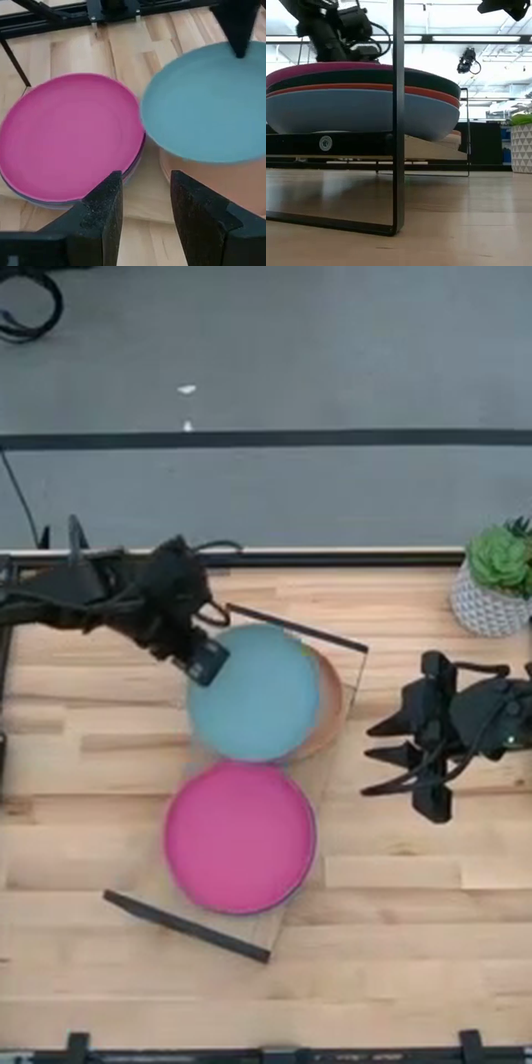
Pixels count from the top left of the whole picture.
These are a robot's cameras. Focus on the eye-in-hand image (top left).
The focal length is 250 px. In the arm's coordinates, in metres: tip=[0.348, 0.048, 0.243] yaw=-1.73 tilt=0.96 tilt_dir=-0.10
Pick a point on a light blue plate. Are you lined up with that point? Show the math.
Light blue plate: pixel (229, 102)
Spot straight below the gripper: (151, 260)
Gap right in the picture: about 0.096 m
Gap up in the picture: about 0.143 m
Picture right, in the arm's axes = (cos(yaw), sin(yaw)) = (cos(-1.73), sin(-1.73)) = (-0.159, -0.987)
Picture up, in the arm's axes = (-sin(yaw), cos(yaw)) = (0.987, -0.159)
Move = gap right * picture right + gap up * picture up = 0.096 * (-0.159, -0.987) + 0.143 * (0.987, -0.159) = (0.126, -0.117) m
New position = tip + move = (0.348, 0.048) + (0.126, -0.117) = (0.474, -0.069) m
Length of the move = sqrt(0.126^2 + (-0.117)^2) = 0.172 m
Lined up (within 0.02 m)? 0.172 >= 0.02, so no
